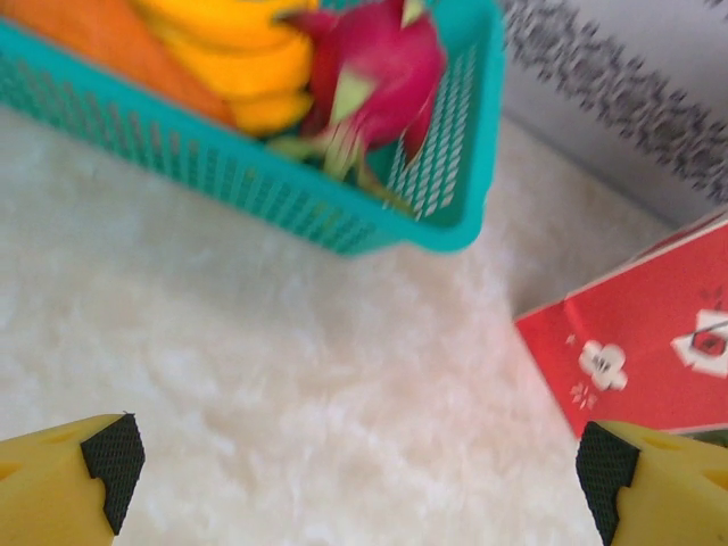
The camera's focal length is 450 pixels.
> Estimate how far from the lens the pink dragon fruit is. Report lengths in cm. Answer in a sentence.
The estimated depth of the pink dragon fruit from the camera is 28.8 centimeters.
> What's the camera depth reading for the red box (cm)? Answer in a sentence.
The red box lies at roughly 28.9 centimeters from the camera.
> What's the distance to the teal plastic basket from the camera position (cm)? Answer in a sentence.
From the viewpoint of this photo, the teal plastic basket is 28.2 centimeters away.
